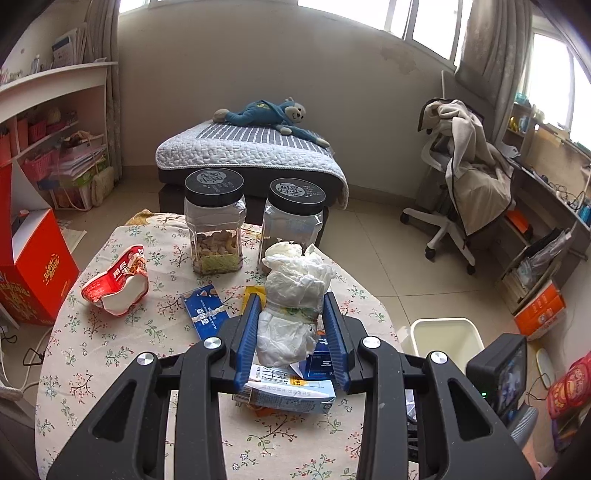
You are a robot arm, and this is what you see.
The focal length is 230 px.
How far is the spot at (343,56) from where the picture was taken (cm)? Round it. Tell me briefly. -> Maybe 82 centimetres.
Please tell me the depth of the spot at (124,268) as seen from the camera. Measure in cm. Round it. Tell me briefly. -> I'd estimate 30 centimetres.
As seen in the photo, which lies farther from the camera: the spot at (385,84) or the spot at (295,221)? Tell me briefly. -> Farther: the spot at (385,84)
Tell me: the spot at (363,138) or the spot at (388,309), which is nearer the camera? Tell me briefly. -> It's the spot at (388,309).
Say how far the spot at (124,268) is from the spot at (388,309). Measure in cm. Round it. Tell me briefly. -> Looks like 78 centimetres.
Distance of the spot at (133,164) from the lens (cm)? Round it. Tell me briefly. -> About 105 centimetres.
